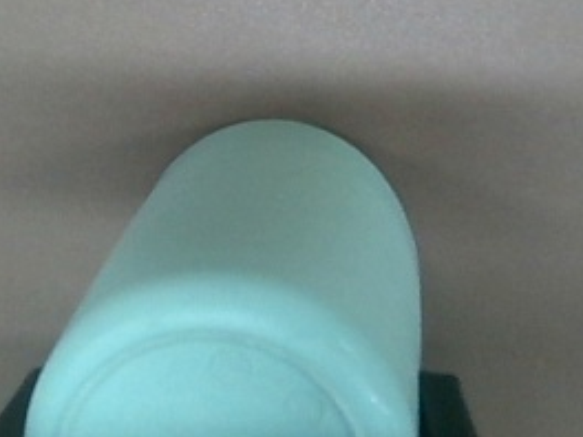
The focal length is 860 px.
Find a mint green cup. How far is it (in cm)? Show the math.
Position in the image: (224, 420)
Edge pixels: (43, 376), (416, 376)
Apparent span = 416 - 43 = 373 px
Real span ≈ 5.4 cm
Distance from the camera = focal length × real span / apparent span = 860 × 5.4 / 373 = 12.5 cm
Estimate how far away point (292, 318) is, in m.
0.12
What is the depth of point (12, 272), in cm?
20.3
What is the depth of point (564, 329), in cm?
19.7
